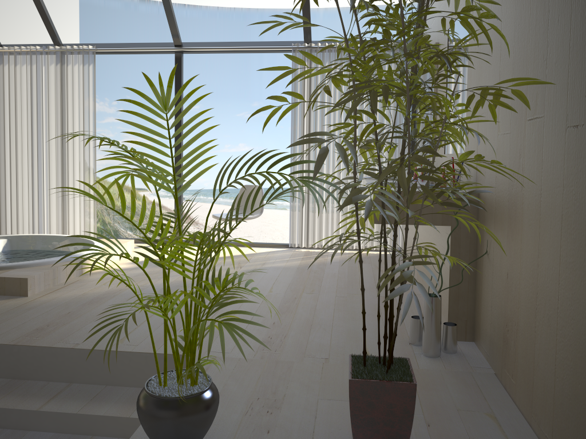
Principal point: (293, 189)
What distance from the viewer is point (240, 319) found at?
1499mm

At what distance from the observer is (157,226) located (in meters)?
1.47

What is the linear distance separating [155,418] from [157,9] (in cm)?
1505

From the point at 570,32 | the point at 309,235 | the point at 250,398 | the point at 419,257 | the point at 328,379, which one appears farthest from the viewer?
the point at 309,235

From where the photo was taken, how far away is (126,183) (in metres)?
14.8

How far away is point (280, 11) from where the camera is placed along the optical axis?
15.4m

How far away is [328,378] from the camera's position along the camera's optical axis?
2153 mm

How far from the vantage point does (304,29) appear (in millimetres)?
5068

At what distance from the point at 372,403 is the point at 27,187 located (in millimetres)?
5148

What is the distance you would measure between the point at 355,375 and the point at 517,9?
156 centimetres

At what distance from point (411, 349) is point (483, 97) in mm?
1505

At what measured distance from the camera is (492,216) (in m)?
2.33

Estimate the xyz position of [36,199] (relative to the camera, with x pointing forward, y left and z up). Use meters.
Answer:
(5.53, 2.80, -0.11)

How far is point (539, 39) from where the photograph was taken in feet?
5.85

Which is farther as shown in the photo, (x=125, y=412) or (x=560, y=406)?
(x=125, y=412)

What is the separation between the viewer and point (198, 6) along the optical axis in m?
15.2

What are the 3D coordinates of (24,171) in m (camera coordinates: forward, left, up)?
(5.51, 2.91, 0.19)

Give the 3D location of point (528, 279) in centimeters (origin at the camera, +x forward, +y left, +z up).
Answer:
(184, -86, -33)

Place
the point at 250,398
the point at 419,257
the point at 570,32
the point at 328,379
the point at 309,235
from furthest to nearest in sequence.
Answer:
the point at 309,235 → the point at 328,379 → the point at 250,398 → the point at 570,32 → the point at 419,257

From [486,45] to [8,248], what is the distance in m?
4.58

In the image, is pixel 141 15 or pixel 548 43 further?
pixel 141 15

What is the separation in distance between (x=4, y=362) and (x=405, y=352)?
6.43ft

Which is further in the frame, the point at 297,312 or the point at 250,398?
the point at 297,312
